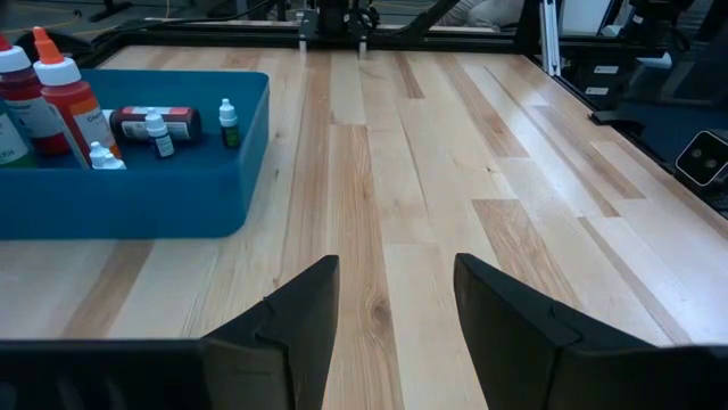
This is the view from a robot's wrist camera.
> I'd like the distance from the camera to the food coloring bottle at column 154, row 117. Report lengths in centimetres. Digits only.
34.8
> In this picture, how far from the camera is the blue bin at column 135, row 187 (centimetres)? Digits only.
24.8
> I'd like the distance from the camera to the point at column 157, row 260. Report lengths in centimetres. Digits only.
26.8
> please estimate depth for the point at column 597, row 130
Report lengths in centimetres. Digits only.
46.5
